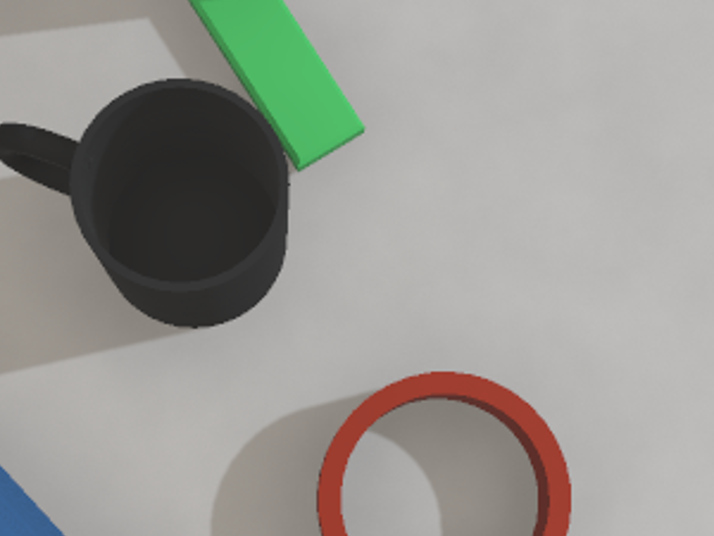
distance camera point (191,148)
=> 0.583 metres
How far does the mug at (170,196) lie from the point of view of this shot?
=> 0.585 metres
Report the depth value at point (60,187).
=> 0.561 metres
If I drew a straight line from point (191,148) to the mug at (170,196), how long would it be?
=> 0.020 metres
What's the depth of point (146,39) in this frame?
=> 0.599 metres
